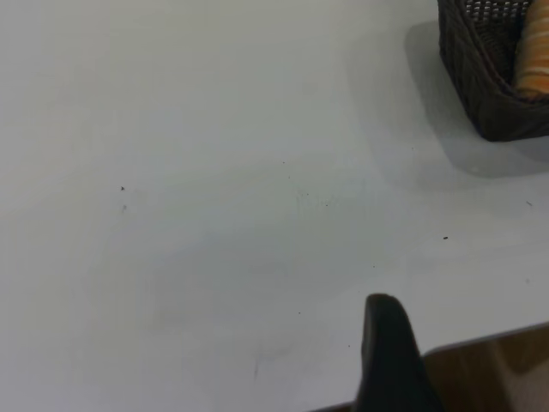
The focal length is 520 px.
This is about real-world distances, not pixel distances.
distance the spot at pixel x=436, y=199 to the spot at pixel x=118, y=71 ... 35.1 centimeters.
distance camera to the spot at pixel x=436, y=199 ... 48.0 centimeters.
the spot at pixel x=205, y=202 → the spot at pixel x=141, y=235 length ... 6.4 centimeters.
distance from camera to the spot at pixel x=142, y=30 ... 58.6 centimeters.
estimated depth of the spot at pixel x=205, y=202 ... 48.6 centimeters.
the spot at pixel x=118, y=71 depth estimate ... 56.0 centimeters.
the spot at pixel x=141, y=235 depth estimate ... 47.2 centimeters.
